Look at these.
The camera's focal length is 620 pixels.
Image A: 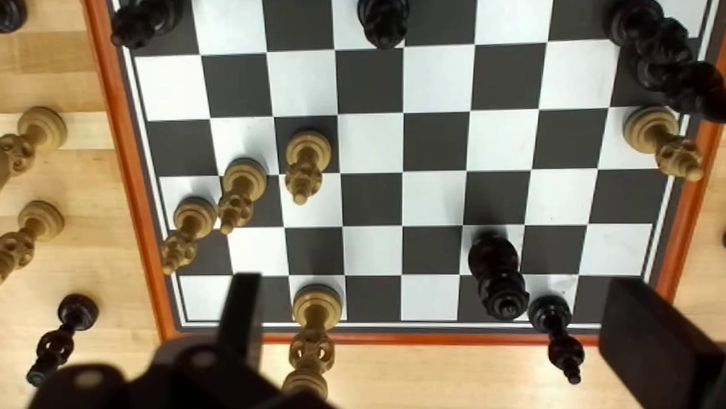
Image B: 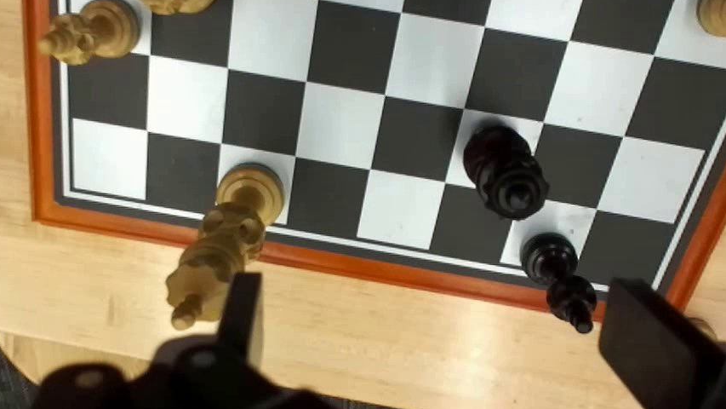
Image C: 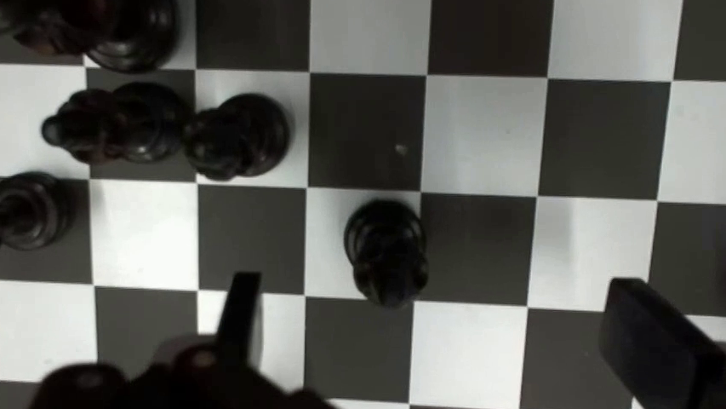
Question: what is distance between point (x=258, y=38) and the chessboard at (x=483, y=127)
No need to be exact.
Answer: About 8 cm apart.

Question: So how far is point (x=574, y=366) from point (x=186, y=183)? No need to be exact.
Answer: Looks like 15 cm.

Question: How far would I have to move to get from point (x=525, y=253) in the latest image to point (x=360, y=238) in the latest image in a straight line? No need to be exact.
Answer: Roughly 6 cm in a straight line.

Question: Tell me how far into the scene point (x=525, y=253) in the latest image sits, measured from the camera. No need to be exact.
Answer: Roughly 22 cm from the viewpoint.

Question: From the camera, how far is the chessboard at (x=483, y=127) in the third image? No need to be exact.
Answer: It's roughly 22 cm from the lens.

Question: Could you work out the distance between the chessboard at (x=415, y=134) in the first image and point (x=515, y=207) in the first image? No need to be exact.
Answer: Straight line: 8 cm.

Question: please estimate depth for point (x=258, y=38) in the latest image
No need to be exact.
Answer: Estimated at 21 cm.

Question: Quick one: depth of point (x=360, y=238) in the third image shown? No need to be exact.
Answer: It's 21 cm away.

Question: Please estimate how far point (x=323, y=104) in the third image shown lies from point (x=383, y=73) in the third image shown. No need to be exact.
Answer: It comes to 2 cm.

